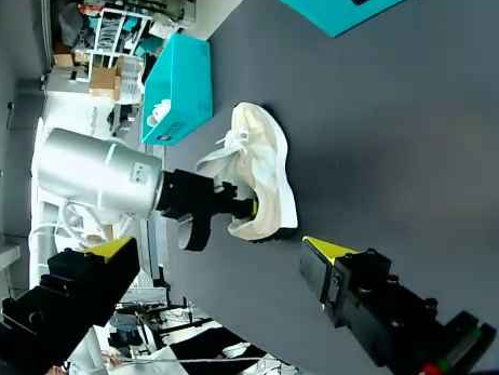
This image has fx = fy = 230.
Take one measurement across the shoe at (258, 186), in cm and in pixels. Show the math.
True size ≈ 20.5 cm
Edge pixels: (229, 131), (280, 227)
Size in the image = √((280 - 229)² + (227 - 131)²) = 109 px
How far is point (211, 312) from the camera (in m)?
0.635
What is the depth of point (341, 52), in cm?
32.1
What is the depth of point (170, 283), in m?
0.979
